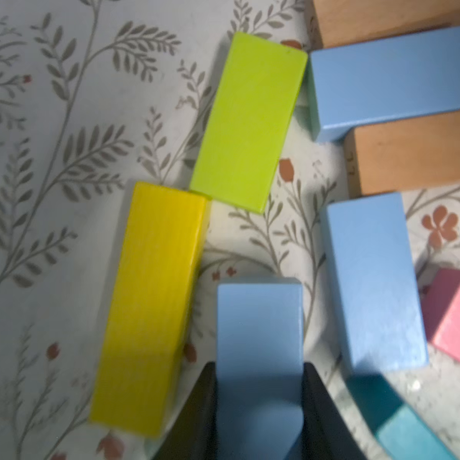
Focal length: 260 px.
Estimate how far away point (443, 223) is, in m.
0.109
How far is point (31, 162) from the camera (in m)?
0.116
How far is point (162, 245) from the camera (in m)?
0.099
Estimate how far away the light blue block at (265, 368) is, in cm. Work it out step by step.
Physical size ≈ 2.6 cm
Edge pixels: (215, 368), (303, 368)
Size in the image = 303 - 215 = 88 px
Depth = focal length * physical size / size in the image = 260 * 2.6 / 88 = 7.7 cm
